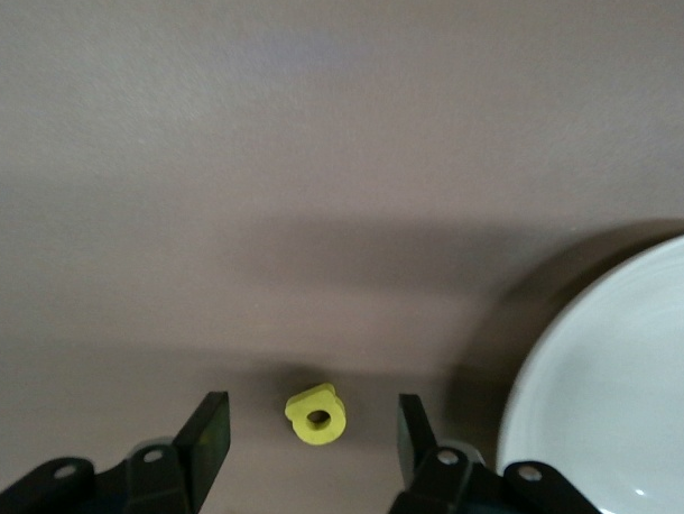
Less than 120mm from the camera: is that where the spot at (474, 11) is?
nope
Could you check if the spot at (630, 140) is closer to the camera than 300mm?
yep
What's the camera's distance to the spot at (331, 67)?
about 176mm
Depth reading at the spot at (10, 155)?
about 182mm
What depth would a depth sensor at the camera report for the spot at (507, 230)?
about 188mm
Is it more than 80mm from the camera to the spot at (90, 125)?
yep
